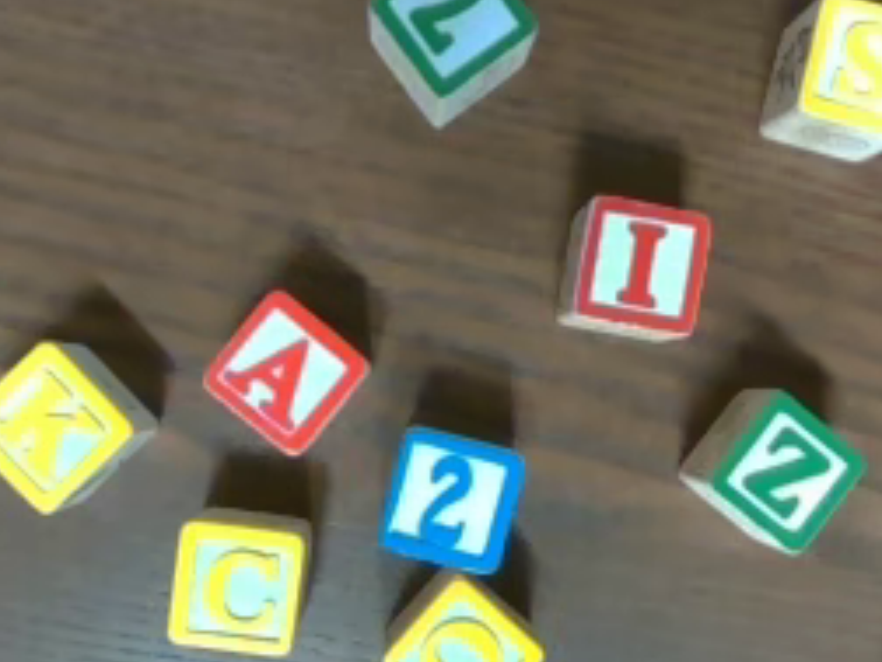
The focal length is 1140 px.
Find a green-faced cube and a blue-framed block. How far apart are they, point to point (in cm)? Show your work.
Green-faced cube: at (771, 467), depth: about 27.8 cm
Blue-framed block: at (435, 541), depth: about 27.4 cm
Gap across the image: about 8.4 cm
Depth gap = 27.8 - 27.4 = 0.4 cm
Total distance = sqrt(gap across the image^2 + depth gap^2) = sqrt(8.4^2 + 0.4^2) = 8.4 cm
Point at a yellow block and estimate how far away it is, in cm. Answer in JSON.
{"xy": [467, 653], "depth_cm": 27.6}
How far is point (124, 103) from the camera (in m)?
0.294
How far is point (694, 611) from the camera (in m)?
0.310
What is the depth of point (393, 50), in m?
0.279
